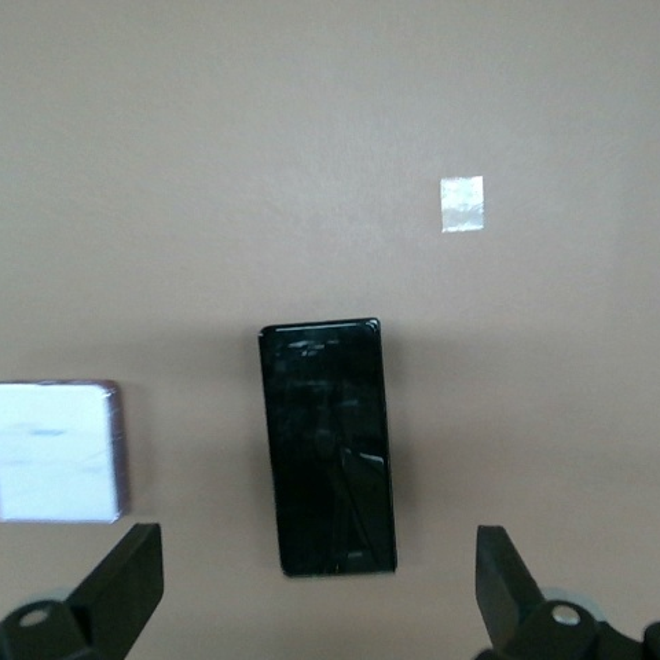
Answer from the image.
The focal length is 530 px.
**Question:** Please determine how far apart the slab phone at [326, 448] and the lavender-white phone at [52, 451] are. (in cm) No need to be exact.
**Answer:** 16

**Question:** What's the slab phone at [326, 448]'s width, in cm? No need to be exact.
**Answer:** 7

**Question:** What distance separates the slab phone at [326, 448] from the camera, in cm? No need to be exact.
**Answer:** 31

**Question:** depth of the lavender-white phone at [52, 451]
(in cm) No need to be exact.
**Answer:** 32

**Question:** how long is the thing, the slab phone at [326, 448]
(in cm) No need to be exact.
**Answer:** 16

